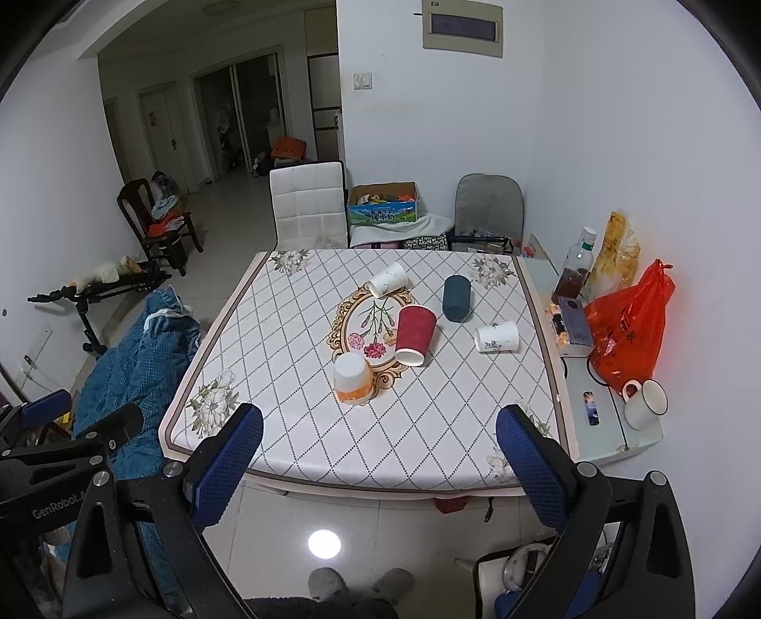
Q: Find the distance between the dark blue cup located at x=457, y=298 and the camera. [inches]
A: 26.9in, roughly.
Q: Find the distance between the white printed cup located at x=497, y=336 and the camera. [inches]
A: 23.2in, roughly.
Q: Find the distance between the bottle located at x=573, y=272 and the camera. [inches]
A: 24.1in, roughly.
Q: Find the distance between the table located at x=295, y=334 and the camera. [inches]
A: 27.1in, roughly.
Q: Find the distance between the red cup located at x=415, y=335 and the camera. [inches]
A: 23.4in, roughly.
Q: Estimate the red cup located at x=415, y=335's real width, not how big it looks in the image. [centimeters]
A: 7.3cm or so.
